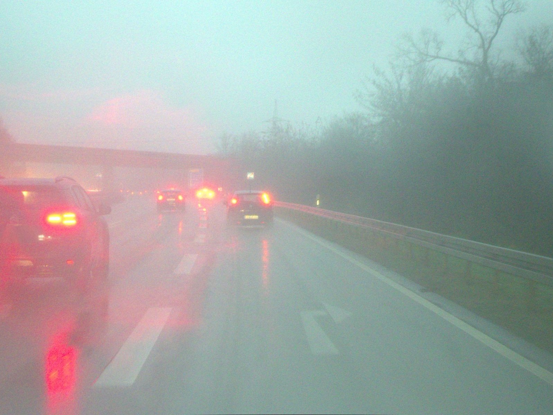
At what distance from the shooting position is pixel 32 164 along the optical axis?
1531 cm

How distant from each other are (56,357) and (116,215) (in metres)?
1.98

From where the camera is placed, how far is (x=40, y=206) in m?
15.3

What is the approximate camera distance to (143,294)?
50.7 ft

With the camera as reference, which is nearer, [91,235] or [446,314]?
[446,314]

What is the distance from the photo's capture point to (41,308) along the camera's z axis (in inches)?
600

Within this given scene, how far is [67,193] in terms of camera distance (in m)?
15.5

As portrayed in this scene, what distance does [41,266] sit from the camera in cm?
1528

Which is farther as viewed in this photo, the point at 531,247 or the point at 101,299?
the point at 531,247

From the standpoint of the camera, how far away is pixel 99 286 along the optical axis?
50.5ft

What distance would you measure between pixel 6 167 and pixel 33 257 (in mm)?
1196

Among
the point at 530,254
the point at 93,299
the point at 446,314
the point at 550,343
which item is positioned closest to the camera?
the point at 550,343

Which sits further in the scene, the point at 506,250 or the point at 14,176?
the point at 506,250

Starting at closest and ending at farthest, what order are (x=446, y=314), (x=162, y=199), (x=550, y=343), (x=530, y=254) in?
1. (x=550, y=343)
2. (x=446, y=314)
3. (x=530, y=254)
4. (x=162, y=199)

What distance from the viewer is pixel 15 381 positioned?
1508 centimetres

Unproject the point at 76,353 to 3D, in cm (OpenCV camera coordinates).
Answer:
(-257, 187, 1527)

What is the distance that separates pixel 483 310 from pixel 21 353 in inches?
235

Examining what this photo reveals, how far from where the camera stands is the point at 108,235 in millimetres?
15529

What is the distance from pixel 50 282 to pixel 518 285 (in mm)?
8167

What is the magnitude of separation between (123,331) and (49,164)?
236 cm

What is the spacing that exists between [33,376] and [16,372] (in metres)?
0.24

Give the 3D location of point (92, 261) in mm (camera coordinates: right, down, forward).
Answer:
(-2416, 700, 15571)

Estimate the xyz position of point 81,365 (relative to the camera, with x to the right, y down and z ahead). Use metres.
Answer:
(-2.52, 2.02, 15.29)
